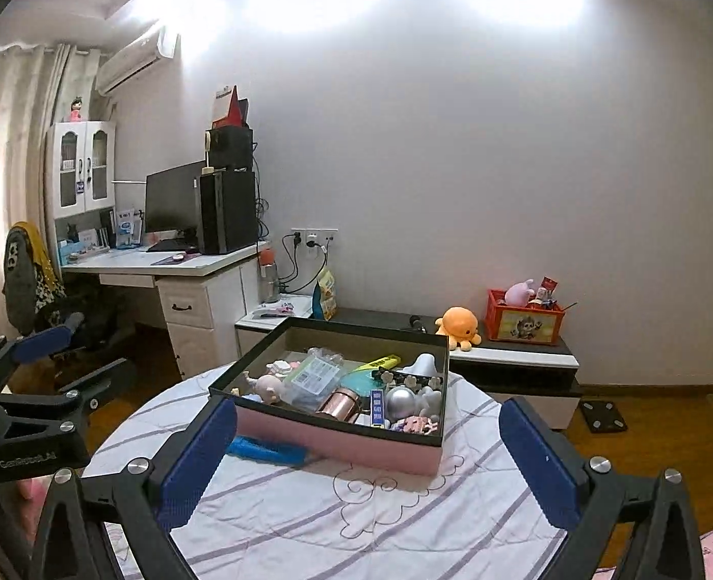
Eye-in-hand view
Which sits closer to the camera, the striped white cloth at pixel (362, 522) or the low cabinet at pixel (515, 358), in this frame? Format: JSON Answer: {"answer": "striped white cloth"}
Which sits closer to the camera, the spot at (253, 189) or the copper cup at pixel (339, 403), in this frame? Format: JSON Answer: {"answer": "copper cup at pixel (339, 403)"}
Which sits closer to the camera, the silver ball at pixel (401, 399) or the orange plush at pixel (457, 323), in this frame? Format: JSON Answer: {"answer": "silver ball"}
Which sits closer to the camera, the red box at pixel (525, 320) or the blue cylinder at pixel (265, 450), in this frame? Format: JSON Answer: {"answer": "blue cylinder"}
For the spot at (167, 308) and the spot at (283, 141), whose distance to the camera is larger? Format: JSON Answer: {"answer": "spot at (283, 141)"}
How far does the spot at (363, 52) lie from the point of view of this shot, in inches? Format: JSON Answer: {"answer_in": 47}
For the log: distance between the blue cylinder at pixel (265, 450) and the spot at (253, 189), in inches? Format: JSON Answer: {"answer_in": 53}
